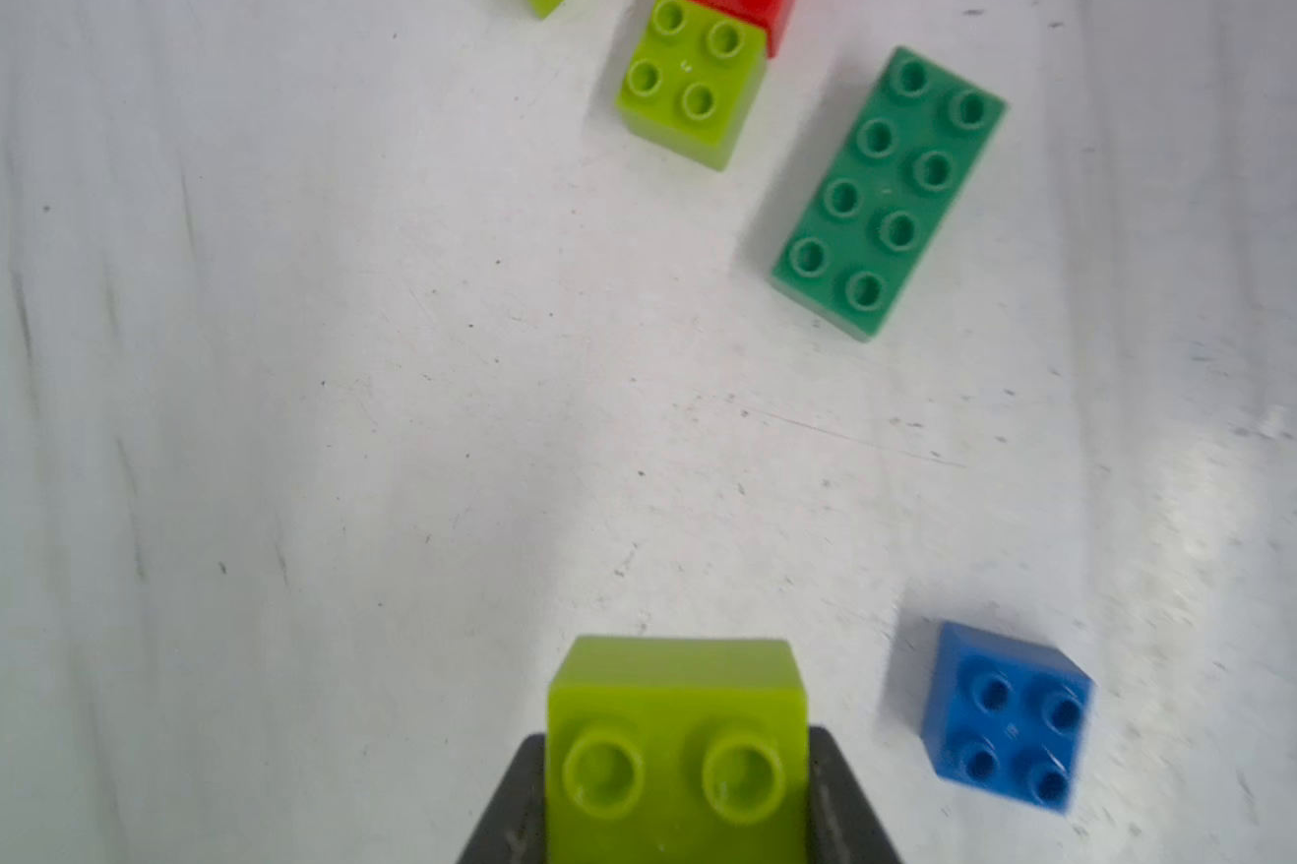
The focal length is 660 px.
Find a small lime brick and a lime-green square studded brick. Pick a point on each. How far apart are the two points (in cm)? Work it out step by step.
Small lime brick: pixel (693, 78), depth ≈ 16.6 cm
Lime-green square studded brick: pixel (673, 717), depth ≈ 7.5 cm
Offset in the image plane ≈ 10.7 cm
Depth offset = 16.6 - 7.5 = 9.1 cm
Straight-line distance = √(offset in the image plane² + depth offset²) = √(10.7² + 9.1²) = 14.0 cm
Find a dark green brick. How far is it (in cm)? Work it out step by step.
Position in the image: (923, 127)
Edges: (831, 163), (939, 224)
Apparent span = √((939 - 831)² + (224 - 163)²) = 124 px
True span ≈ 2.8 cm
Depth = focal length · true span / apparent span = 660 · 2.8 / 124 = 14.9 cm
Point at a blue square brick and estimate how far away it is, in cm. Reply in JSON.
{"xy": [1008, 702], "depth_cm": 15.0}
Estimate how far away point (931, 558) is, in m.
0.171
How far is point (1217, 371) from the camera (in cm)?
16.3
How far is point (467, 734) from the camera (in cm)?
18.7
